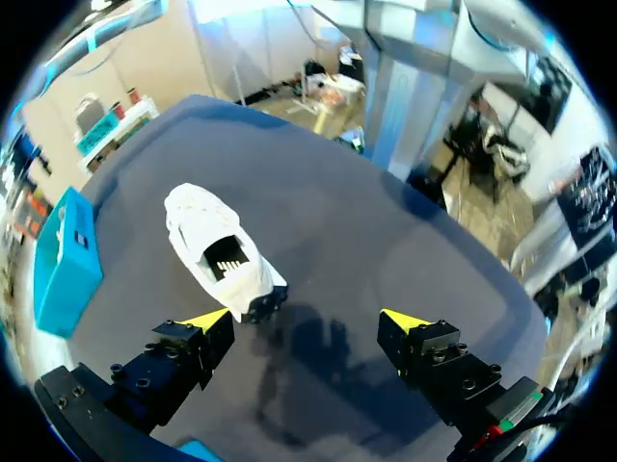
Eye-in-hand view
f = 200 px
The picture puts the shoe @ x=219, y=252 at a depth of 10.9 in.
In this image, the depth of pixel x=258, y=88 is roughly 78.1 in.
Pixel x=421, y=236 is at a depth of 13.3 in.
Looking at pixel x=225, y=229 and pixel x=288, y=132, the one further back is pixel x=288, y=132.
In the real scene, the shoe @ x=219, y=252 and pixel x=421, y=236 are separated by 13.7 in, point to point.
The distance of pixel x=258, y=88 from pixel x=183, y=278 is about 100.8 in.
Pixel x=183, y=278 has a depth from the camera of 12.1 in.
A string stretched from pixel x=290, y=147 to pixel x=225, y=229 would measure 11.6 in.
